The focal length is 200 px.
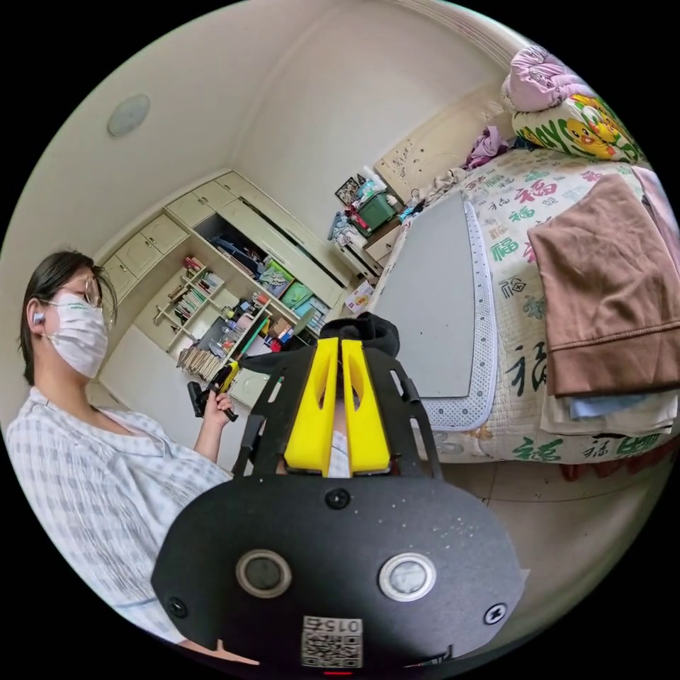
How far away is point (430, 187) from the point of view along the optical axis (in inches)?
59.78

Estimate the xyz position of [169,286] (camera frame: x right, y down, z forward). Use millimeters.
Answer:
(-2565, -863, 2244)

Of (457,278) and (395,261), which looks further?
(395,261)

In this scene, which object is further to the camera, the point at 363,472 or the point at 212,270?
the point at 212,270

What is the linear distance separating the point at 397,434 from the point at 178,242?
10.388ft

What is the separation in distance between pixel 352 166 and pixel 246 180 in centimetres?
186.8

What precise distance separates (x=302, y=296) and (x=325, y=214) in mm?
1362

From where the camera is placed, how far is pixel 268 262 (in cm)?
269.3

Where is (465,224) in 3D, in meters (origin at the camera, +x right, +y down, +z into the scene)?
(0.618, -0.592, 0.767)

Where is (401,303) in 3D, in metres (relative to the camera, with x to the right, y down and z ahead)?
(0.251, -0.169, 0.789)

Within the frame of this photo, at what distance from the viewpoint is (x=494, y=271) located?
0.486 meters

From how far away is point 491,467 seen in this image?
613 mm

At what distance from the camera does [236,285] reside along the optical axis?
2.634 meters

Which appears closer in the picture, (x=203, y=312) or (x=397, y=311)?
(x=397, y=311)

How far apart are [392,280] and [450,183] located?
1360 mm

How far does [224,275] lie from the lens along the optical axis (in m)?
2.542

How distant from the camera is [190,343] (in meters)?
2.355

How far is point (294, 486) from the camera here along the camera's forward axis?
0.151 ft

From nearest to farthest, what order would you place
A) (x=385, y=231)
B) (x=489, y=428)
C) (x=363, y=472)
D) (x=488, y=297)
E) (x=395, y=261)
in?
1. (x=363, y=472)
2. (x=489, y=428)
3. (x=488, y=297)
4. (x=395, y=261)
5. (x=385, y=231)

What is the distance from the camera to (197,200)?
6.535 ft

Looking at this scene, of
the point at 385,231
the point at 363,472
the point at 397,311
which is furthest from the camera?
the point at 385,231

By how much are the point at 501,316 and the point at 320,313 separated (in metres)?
2.846

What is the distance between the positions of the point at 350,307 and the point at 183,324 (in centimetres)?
239.6
